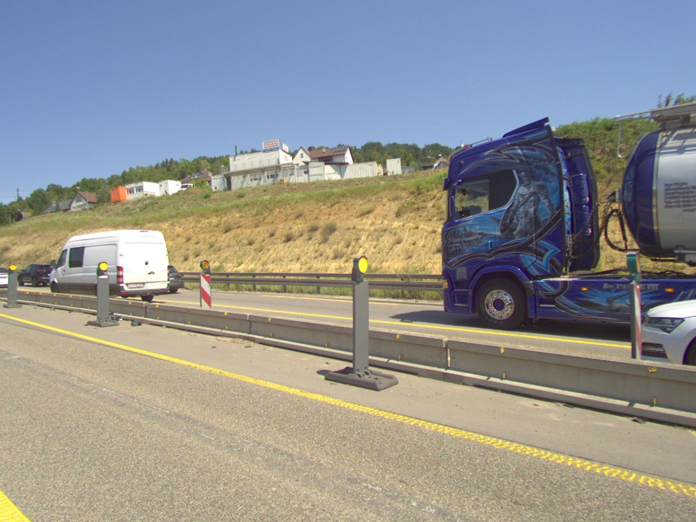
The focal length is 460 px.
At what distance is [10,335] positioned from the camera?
9.05m

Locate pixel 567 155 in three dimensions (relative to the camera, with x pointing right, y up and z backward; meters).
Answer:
(3.99, 1.88, -8.71)

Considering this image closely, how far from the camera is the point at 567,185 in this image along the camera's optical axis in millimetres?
8723

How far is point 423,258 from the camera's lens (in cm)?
2134

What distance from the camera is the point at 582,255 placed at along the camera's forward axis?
8.53m

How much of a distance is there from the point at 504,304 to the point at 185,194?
6662 centimetres

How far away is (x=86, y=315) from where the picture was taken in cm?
1269

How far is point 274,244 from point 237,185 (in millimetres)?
48140

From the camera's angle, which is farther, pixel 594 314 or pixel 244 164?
pixel 244 164

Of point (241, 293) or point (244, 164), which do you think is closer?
point (241, 293)

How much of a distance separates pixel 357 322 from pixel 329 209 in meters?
20.9

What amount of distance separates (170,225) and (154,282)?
1172 inches

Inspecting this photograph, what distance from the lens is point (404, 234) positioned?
24108mm

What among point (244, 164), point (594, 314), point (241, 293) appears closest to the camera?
point (594, 314)

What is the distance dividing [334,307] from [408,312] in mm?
2668

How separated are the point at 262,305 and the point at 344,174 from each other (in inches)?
2287

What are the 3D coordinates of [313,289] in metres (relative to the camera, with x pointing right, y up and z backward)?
(-1.47, -1.18, -19.23)

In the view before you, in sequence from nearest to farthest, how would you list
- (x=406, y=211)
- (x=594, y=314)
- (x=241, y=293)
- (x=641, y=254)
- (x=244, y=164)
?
(x=641, y=254)
(x=594, y=314)
(x=241, y=293)
(x=406, y=211)
(x=244, y=164)

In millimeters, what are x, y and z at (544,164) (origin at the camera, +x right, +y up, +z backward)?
(3662, 1761, -8879)

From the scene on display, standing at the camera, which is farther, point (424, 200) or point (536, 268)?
point (424, 200)

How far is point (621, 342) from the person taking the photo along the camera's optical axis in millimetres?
8084

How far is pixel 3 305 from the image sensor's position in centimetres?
1584

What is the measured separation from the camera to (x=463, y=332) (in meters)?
9.18
